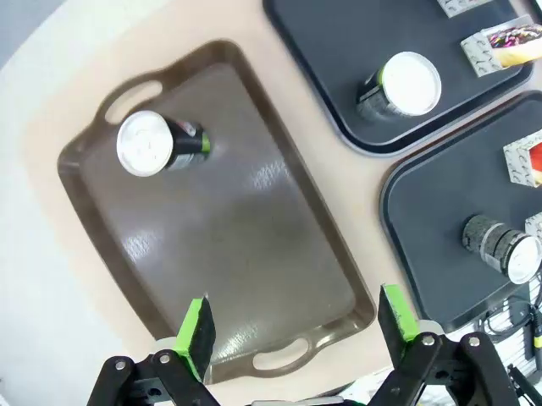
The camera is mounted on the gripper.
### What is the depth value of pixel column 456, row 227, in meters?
0.353 meters

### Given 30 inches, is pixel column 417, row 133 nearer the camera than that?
yes

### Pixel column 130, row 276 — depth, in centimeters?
37.9 centimeters

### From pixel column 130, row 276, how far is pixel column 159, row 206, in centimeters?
10.9 centimeters

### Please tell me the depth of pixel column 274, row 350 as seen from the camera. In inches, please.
15.9 inches

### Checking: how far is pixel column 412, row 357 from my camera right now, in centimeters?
8.4 centimeters

